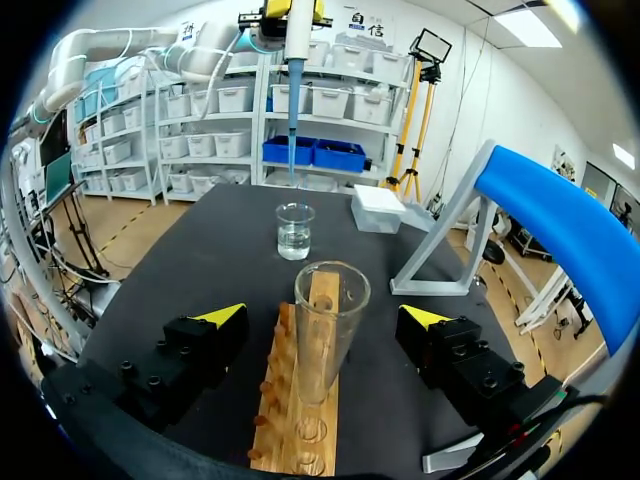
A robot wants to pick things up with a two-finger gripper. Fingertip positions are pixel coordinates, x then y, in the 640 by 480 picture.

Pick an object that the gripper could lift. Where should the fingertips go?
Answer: [[270, 226], [319, 228]]

